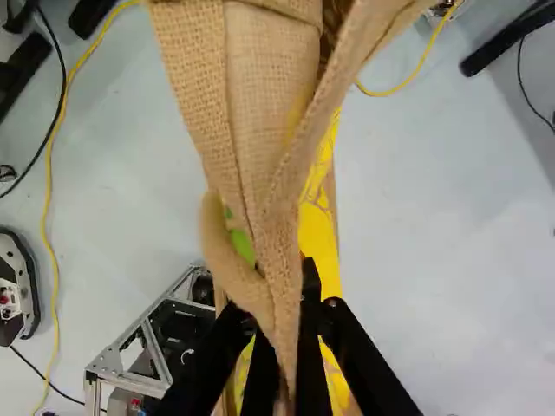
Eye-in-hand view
Along the camera's viewing axis, the spot at column 169, row 309 is 59.3 cm out.
The camera sees the spot at column 164, row 147 at a depth of 82.8 cm.
Looking through the camera, the spot at column 78, row 81 is about 77.1 cm away.
From the look of it, the spot at column 480, row 364 is 104.6 cm from the camera.
The camera is separated from the spot at column 139, row 300 by 96.4 cm.
From the look of it, the spot at column 504, row 400 is 110.5 cm from the camera.
